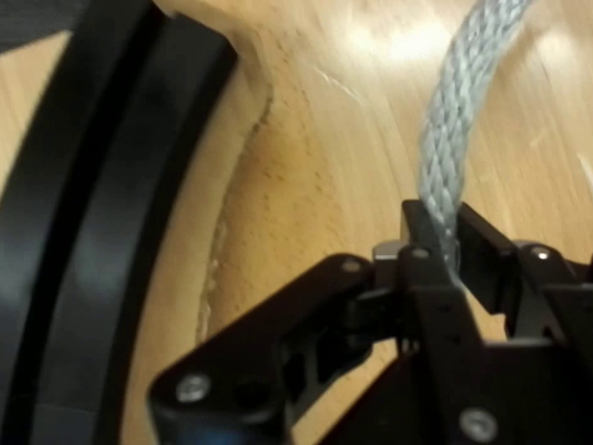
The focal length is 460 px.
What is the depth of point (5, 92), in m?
0.308
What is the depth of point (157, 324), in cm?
20.4
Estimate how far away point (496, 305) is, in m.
0.128
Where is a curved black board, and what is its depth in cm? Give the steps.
Position in the image: (50, 182)
Opposite edges: (0, 202), (76, 227)
Size in the image = sqrt((76 - 0)**2 + (227 - 202)**2) = 80 px
Real size ~ 3.3 cm
Distance from the camera = focal length * real size / size in the image = 460 * 3.3 / 80 = 19.0 cm
